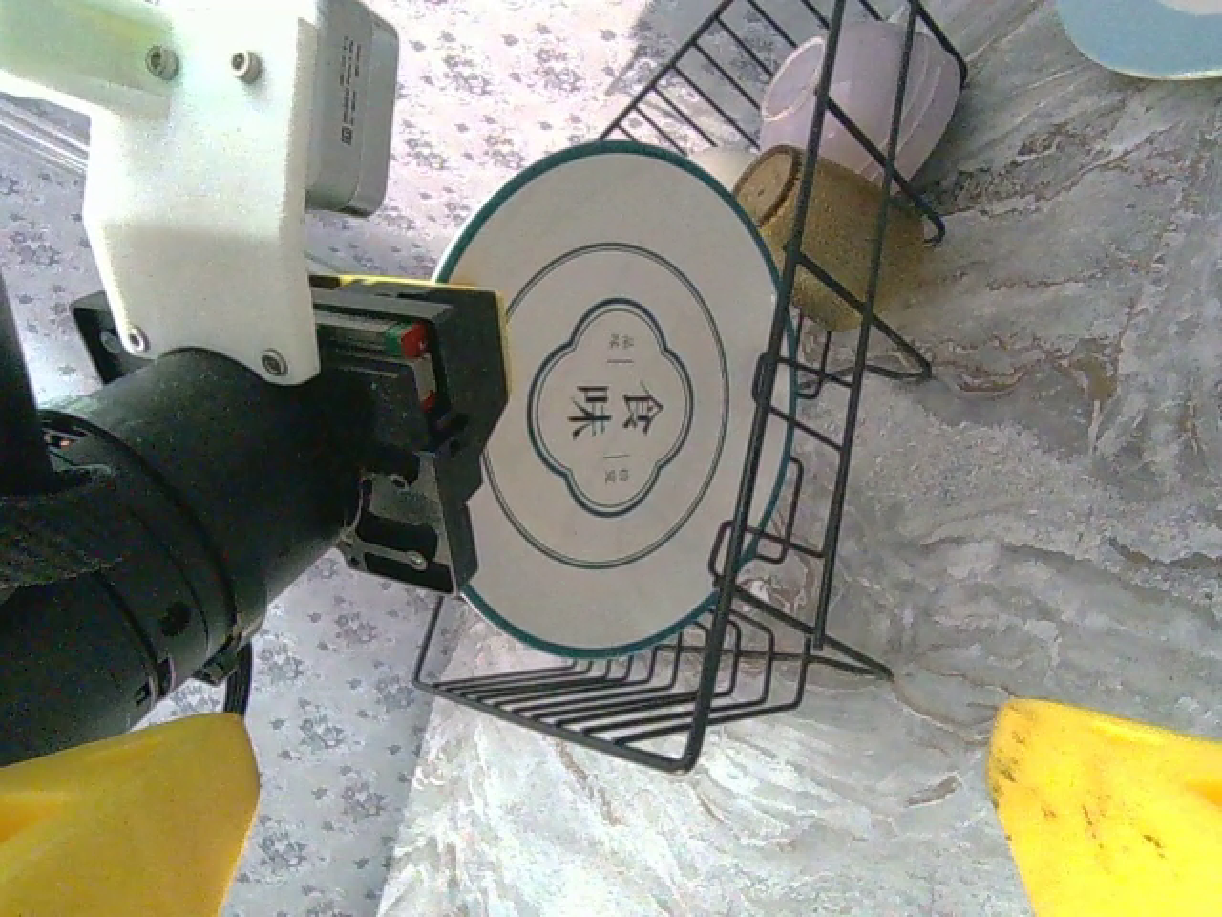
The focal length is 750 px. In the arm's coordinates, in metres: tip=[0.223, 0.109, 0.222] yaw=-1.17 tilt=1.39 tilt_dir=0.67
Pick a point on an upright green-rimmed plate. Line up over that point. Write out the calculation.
Upright green-rimmed plate: at (611, 402)
Going straight down, the gripper lands: right of the picture
Error right in the picture ≈ -0.076 m
Error up in the picture ≈ 0.177 m
Picture right, in the arm's axes = (cos(yaw), sin(yaw)) = (cos(-1.17), sin(-1.17)) = (0.390, -0.921)
Picture up, in the arm's axes = (-sin(yaw), cos(yaw)) = (0.921, 0.390)
Move = error right · picture right + error up · picture up = -0.076 · (0.390, -0.921) + 0.177 · (0.921, 0.390) = (0.133, 0.139) m
Goal = tip + move = (0.223, 0.109) + (0.133, 0.139) = (0.356, 0.248) m
Distance to move = √(0.133² + 0.139²) = 0.192 m
Lined up before moving (within 0.02 m)? 0.192 ≥ 0.02, so no
